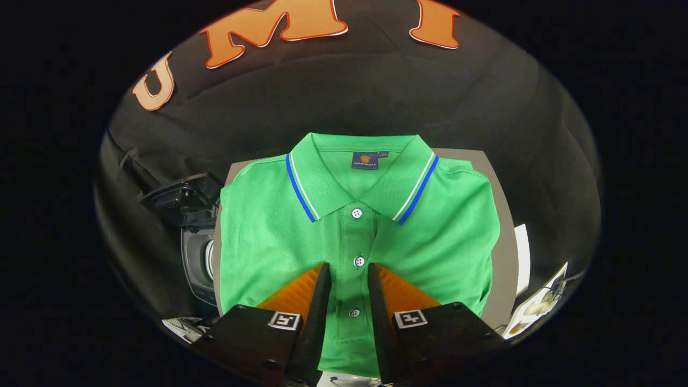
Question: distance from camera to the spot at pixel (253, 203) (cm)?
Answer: I'd say 16.7 centimeters.

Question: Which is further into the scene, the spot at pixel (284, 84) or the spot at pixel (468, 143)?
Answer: The spot at pixel (468, 143) is further.

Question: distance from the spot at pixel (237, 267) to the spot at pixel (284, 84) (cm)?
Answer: Straight line: 49.9 centimeters.

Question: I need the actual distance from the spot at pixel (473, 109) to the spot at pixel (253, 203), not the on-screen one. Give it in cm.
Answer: The distance is about 77.0 centimeters.

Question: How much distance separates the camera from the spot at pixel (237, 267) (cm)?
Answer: 13.8 centimeters, roughly.

